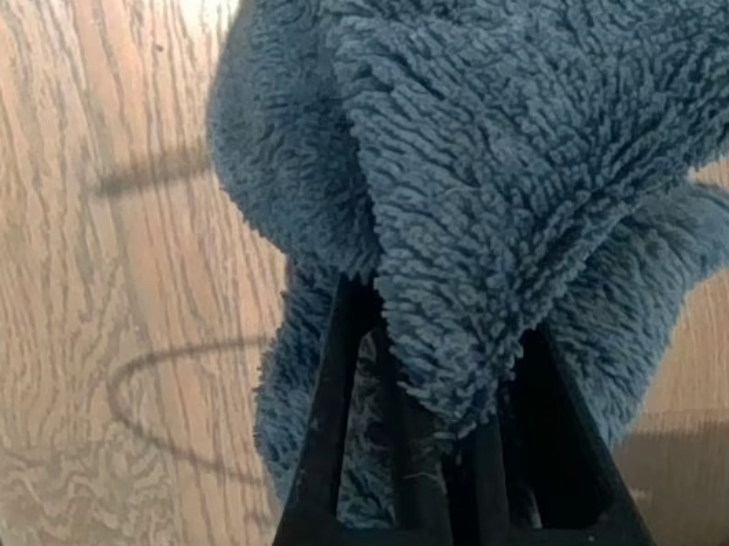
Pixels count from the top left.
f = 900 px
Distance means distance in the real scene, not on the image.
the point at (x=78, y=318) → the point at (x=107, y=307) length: 1.9 cm
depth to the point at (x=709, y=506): 56.1 cm
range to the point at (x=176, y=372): 52.7 cm
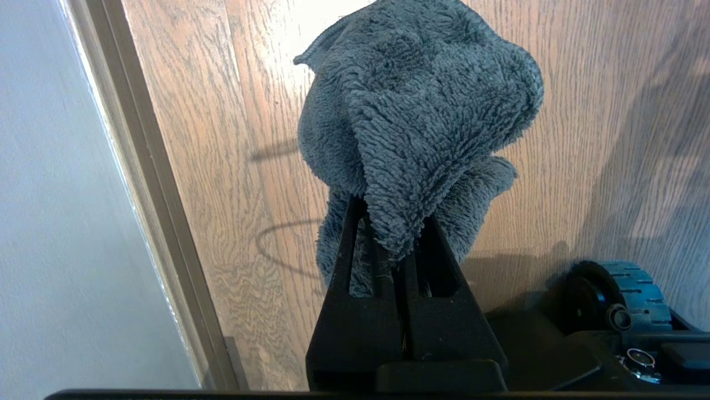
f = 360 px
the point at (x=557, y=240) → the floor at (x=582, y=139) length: 15.1 cm
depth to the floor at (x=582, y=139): 46.7 cm
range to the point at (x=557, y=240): 52.8 cm
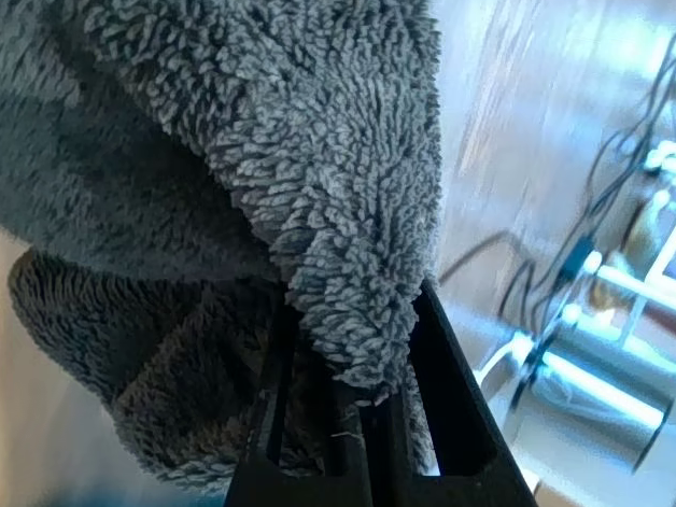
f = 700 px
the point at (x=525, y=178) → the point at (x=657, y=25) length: 43.5 cm
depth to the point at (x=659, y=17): 120.6 cm
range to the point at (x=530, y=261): 120.8 cm
